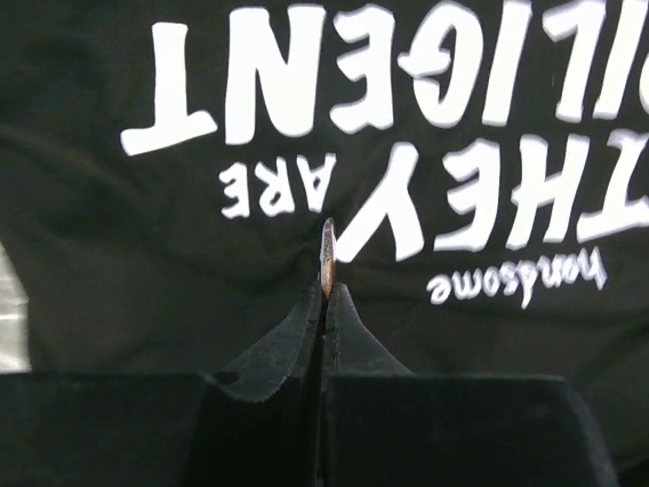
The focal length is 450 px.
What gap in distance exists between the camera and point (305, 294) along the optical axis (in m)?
0.132

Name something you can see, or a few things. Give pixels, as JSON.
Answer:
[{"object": "brooch", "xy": [328, 257]}]

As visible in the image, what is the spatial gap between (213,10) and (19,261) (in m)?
0.119

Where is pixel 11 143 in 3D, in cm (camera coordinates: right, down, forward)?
(-11.3, -3.6, 16.5)

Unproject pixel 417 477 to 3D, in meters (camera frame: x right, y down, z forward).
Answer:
(0.006, 0.015, 0.029)

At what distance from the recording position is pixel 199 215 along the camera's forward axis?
0.570 feet

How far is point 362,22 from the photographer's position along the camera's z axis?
6.52 inches

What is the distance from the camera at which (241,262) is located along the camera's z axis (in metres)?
0.181

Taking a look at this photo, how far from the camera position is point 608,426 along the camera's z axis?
22.4 centimetres

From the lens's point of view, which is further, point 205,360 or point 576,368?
point 576,368

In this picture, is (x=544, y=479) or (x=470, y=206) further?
(x=470, y=206)

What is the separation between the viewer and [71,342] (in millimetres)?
183

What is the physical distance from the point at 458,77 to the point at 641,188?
10.2 centimetres

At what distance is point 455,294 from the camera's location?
0.203 metres

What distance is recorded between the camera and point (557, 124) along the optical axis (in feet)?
0.612

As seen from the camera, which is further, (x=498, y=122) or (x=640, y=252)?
(x=640, y=252)

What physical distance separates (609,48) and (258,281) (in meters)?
0.174

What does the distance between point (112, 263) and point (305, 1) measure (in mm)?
122
